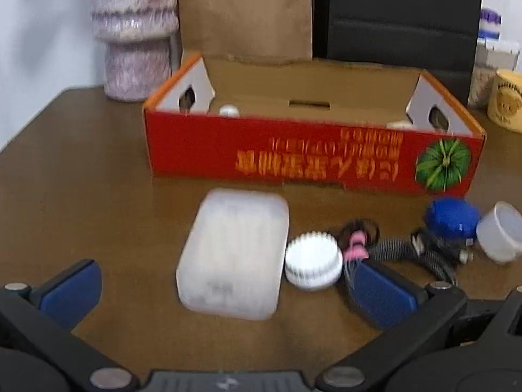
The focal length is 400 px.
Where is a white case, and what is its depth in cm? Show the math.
Location: (234, 254)
Edge pixels: (185, 245), (283, 260)
Span in the image = √((283 − 185)² + (260 − 245)²) = 99 px
Real span ≈ 6.4 cm
Distance from the camera = focal length × real span ÷ span in the image = 400 × 6.4 ÷ 99 = 25.9 cm
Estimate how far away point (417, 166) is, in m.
0.344
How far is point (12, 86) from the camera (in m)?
0.699
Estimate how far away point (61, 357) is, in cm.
6.3
